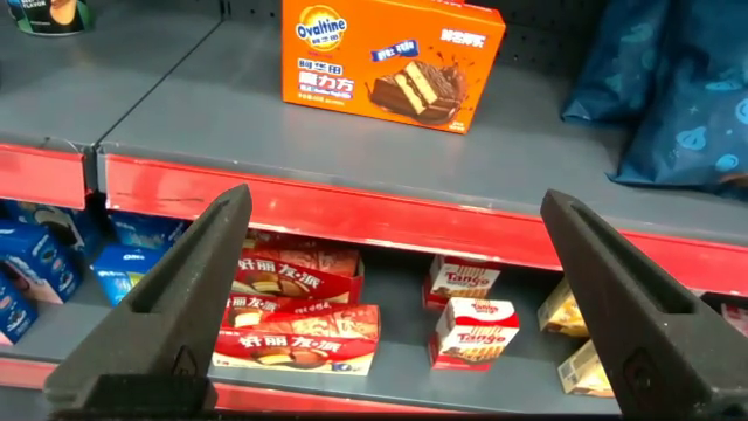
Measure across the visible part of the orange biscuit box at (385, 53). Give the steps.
Actual size ≈ 17.8 cm
Edges: (283, 35), (489, 72)
Size in pixels = √((489 − 283)² + (72 − 35)²) = 209 px
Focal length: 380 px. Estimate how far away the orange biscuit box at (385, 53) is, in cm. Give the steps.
Depth = focal length × actual size / size in pixels = 380 × 17.8 / 209 = 32.4 cm
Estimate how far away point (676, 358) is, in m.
0.068
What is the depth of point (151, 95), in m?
0.328
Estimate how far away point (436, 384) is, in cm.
57.9
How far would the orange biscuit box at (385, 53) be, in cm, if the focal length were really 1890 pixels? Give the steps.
Depth = focal length × actual size / size in pixels = 1890 × 17.8 / 209 = 161.0 cm
